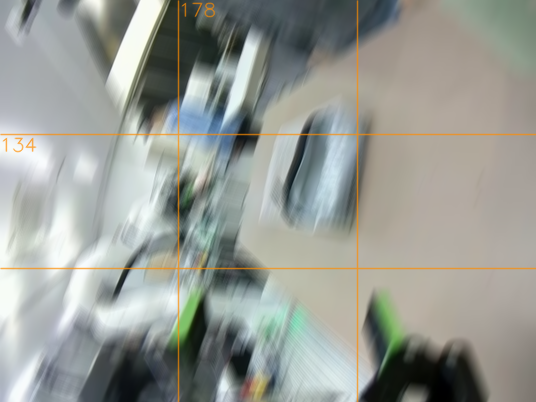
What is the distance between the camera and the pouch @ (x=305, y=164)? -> 522 mm
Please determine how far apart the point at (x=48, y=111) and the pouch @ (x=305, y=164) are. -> 2979 mm
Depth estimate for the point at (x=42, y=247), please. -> 2742 mm
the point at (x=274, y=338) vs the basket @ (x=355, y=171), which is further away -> the point at (x=274, y=338)
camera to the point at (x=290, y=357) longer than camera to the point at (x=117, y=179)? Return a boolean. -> false
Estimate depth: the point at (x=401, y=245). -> 387 mm
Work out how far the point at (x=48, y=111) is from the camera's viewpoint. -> 2301 mm
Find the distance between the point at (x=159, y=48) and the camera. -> 5483 mm
